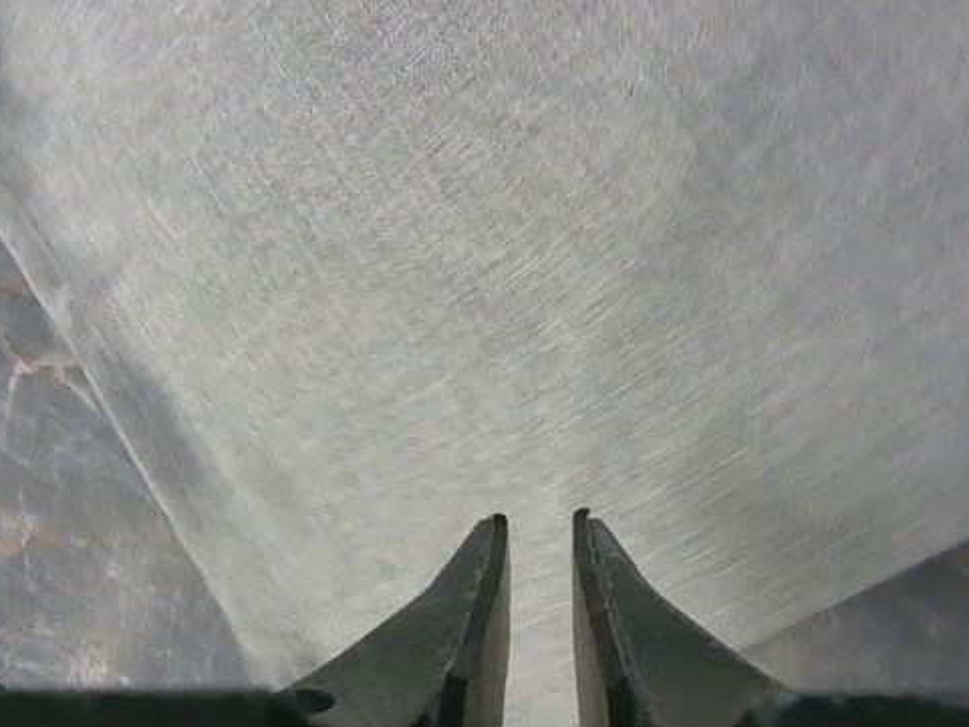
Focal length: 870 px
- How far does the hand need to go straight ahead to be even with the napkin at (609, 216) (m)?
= 0.076
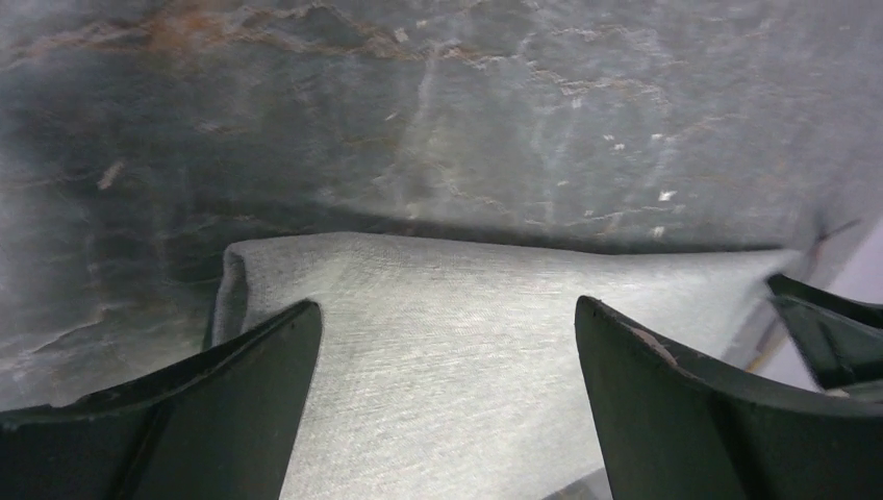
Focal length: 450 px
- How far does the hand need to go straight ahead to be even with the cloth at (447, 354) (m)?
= 0.011
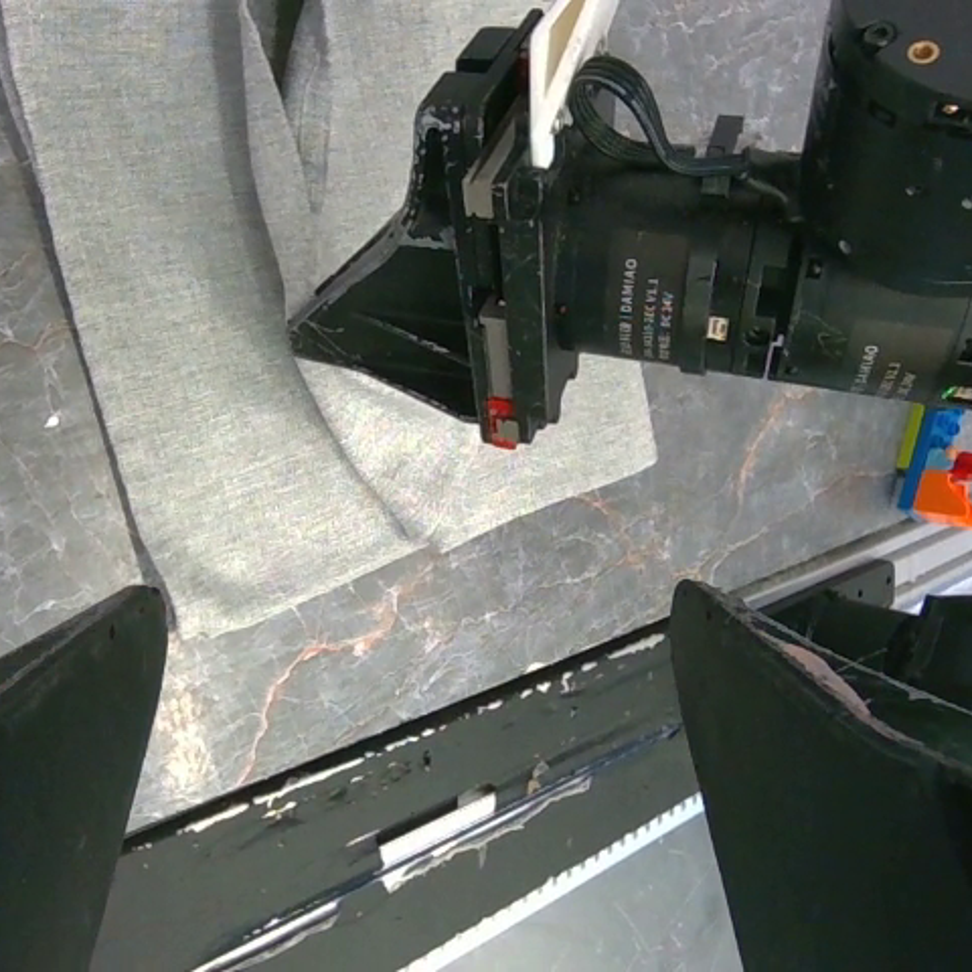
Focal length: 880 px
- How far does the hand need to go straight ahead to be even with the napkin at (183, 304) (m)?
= 0.177
